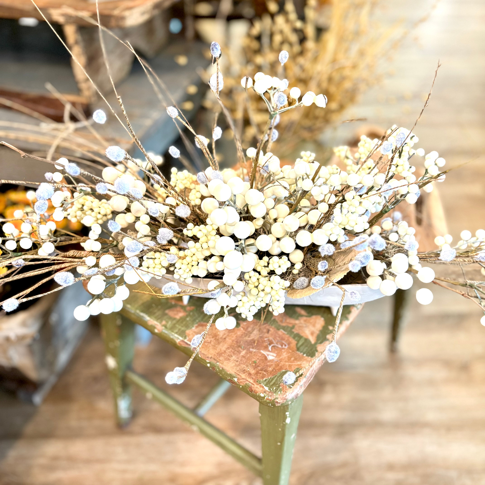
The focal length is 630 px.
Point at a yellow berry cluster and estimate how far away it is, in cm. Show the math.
Location: (262, 294)
Endpoints: (236, 307), (289, 282)
Size in the image = √((289 − 236)² + (307 − 282)²) = 59 px
Physical size ≈ 7.0 cm
Distance from the camera = focal length × physical size / size in the image = 630 × 7.0 / 59 = 74.7 cm
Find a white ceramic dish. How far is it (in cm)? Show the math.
Location: (313, 299)
Endpoints: (149, 283), (381, 297)
Size in the image = √((381 − 149)² + (297 − 283)²) = 232 px
Physical size ≈ 30.3 cm
Distance from the camera = focal length × physical size / size in the image = 630 × 30.3 / 232 = 82.3 cm
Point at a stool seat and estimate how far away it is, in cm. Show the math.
Location: (244, 342)
Endpoints: (106, 291), (323, 359)
Size in the image = √((323 − 106)² + (359 − 291)²) = 227 px
Physical size ≈ 31.0 cm
Distance from the camera = focal length × physical size / size in the image = 630 × 31.0 / 227 = 86.0 cm
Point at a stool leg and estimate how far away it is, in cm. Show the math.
Location: (119, 361)
Endpoints: (114, 313), (124, 425)
Size in the image = √((124 − 114)² + (425 − 313)²) = 112 px
Physical size ≈ 20.3 cm
Distance from the camera = focal length × physical size / size in the image = 630 × 20.3 / 112 = 114.2 cm
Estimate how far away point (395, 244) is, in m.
0.796
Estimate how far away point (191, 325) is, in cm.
88.0
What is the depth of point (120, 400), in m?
1.212
